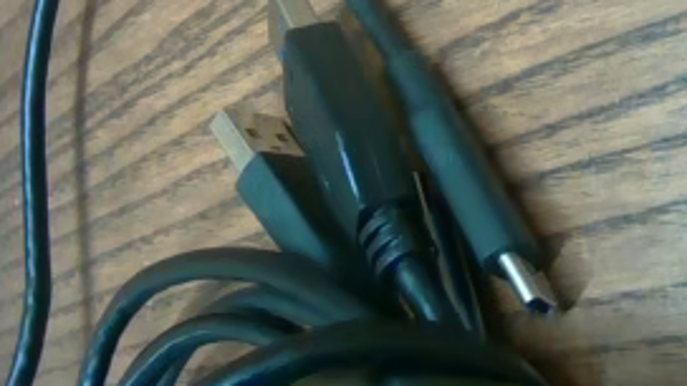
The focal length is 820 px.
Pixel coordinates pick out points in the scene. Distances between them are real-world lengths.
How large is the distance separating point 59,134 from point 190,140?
0.051 metres

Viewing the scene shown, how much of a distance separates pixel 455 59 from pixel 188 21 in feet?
0.221

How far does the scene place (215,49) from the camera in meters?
0.157

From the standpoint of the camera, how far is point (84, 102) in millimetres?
190

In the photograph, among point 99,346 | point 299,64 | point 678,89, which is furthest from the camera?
point 99,346

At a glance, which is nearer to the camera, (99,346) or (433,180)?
(433,180)

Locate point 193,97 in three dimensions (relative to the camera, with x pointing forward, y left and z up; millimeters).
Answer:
(162, 28, 18)

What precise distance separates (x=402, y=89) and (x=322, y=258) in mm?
26

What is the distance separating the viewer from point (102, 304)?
0.182m

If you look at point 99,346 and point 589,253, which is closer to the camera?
point 589,253

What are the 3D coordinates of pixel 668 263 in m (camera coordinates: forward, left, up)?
(0.093, -0.038, -0.009)

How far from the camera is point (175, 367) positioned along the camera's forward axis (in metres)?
0.137

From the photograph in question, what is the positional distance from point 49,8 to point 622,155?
0.461 ft

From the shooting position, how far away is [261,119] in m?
0.133

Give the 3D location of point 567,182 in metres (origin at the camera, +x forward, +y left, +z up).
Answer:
(0.103, -0.029, 0.001)

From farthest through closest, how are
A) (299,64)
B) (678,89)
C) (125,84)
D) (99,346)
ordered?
(125,84)
(99,346)
(299,64)
(678,89)

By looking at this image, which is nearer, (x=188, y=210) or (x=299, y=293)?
(x=299, y=293)

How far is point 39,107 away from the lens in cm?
19.4

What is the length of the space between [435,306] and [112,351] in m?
0.080

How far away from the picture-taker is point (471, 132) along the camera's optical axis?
114mm

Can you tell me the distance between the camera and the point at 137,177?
0.174m

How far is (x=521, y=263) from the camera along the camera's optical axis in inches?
3.95
